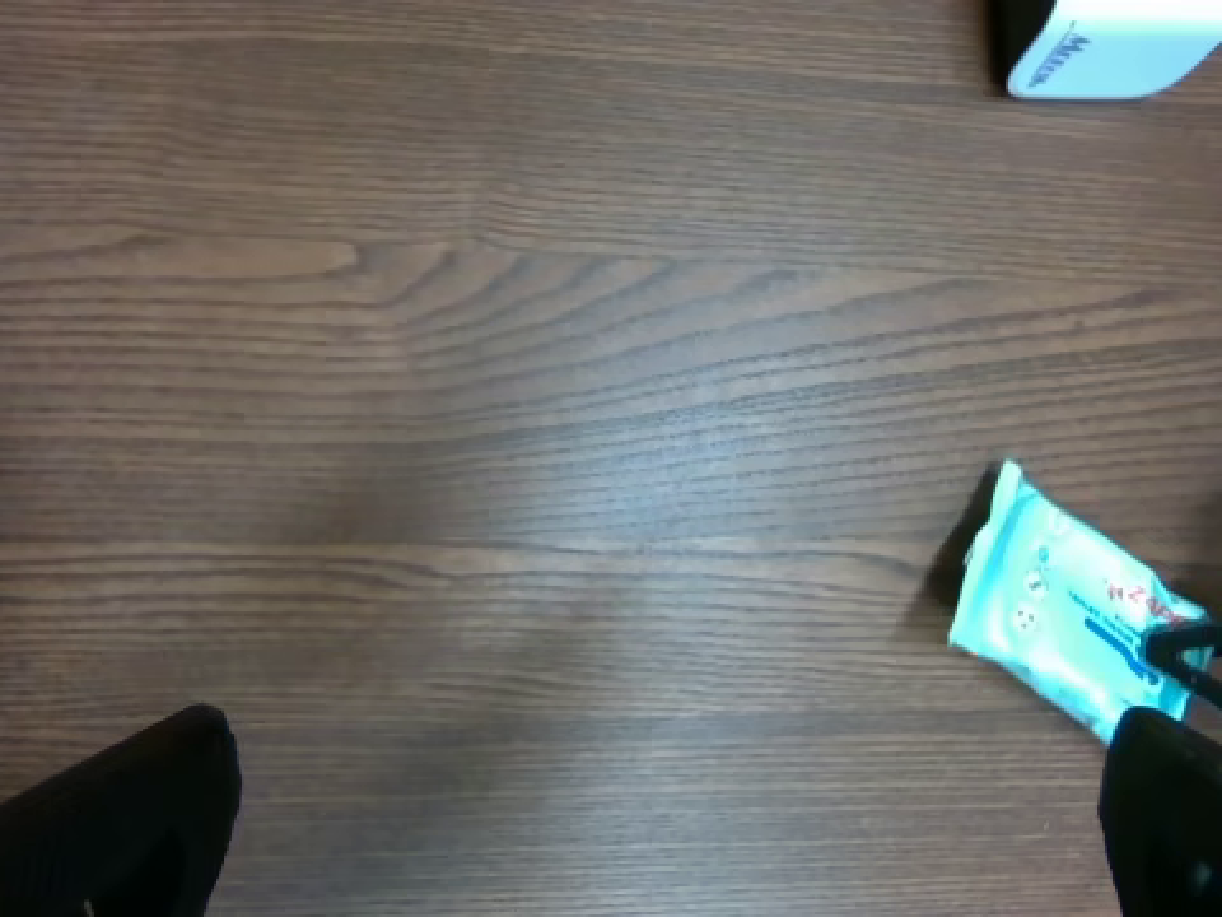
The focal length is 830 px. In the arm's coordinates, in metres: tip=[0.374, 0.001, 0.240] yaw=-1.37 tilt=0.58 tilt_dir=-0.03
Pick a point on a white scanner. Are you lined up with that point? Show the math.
White scanner: at (1090, 49)
Spot straight below the gripper: (561, 609)
Gap right in the image ≈ 0.219 m
Gap up in the image ≈ 0.241 m
Image right, in the arm's axes = (cos(yaw), sin(yaw)) = (cos(-1.37), sin(-1.37)) = (0.199, -0.980)
Image up, in the arm's axes = (-sin(yaw), cos(yaw)) = (0.980, 0.199)
Move = gap right * image right + gap up * image up = 0.219 * (0.199, -0.980) + 0.241 * (0.980, 0.199) = (0.280, -0.167) m
Goal = tip + move = (0.374, 0.001) + (0.280, -0.167) = (0.654, -0.166) m
Length of the move = sqrt(0.280^2 + (-0.167)^2) = 0.326 m
Lined up (within 0.02 m)? 0.326 >= 0.02, so no
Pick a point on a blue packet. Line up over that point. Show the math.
Blue packet: at (1062, 607)
Spot straight below the gripper: (561, 609)
Gap right in the image ≈ 0.208 m
Gap up in the image ≈ 0.003 m
Image right, in the arm's axes = (cos(yaw), sin(yaw)) = (cos(-1.37), sin(-1.37)) = (0.199, -0.980)
Image up, in the arm's axes = (-sin(yaw), cos(yaw)) = (0.980, 0.199)
Move = gap right * image right + gap up * image up = 0.208 * (0.199, -0.980) + 0.003 * (0.980, 0.199) = (0.044, -0.203) m
Goal = tip + move = (0.374, 0.001) + (0.044, -0.203) = (0.418, -0.202) m
Length of the move = sqrt(0.044^2 + (-0.203)^2) = 0.208 m
Already lined up (within 0.02 m)? 0.208 >= 0.02, so no
